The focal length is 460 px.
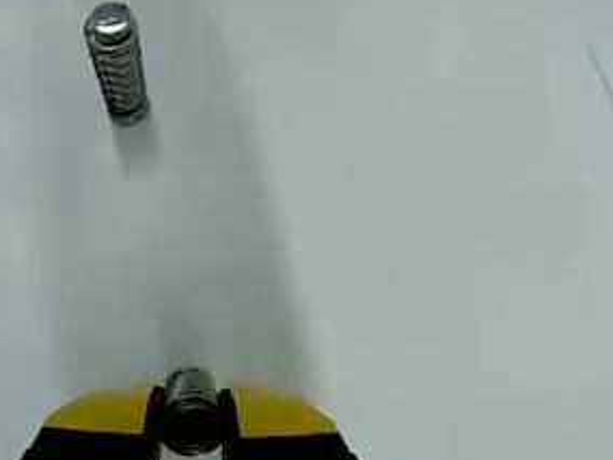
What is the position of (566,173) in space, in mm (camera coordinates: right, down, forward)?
(143, -25, 217)

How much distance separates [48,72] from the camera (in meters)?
0.154

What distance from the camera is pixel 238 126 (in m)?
0.171

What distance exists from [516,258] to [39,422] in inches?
8.10

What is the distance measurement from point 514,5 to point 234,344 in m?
0.246

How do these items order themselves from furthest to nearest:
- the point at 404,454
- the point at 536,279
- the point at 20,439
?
the point at 536,279 > the point at 404,454 > the point at 20,439

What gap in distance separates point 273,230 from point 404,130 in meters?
0.073

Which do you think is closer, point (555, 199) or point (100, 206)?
point (100, 206)

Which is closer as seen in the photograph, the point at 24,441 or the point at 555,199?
the point at 24,441

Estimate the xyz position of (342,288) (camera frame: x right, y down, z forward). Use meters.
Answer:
(0.014, 0.022, 0.170)

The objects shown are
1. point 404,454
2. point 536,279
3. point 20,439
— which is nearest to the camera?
point 20,439

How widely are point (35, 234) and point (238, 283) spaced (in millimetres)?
76

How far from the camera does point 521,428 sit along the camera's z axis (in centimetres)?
18.2

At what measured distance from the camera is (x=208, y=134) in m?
0.167

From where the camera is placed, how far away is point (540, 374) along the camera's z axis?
190 mm

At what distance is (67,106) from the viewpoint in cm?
15.4

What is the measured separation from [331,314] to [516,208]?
105 mm

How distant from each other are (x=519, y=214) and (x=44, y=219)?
20.3cm

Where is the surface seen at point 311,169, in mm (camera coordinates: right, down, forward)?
(2, -23, 176)

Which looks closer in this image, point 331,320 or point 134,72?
point 134,72

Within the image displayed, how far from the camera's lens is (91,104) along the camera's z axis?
15.7 centimetres

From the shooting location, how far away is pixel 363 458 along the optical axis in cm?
16.0

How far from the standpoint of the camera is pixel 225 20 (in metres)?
0.179
